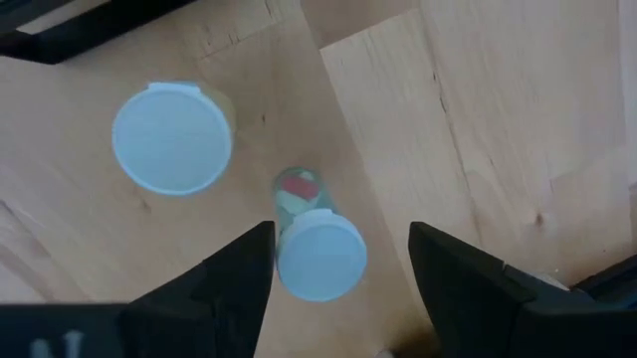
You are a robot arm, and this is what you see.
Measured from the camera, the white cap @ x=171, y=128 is 7cm away.
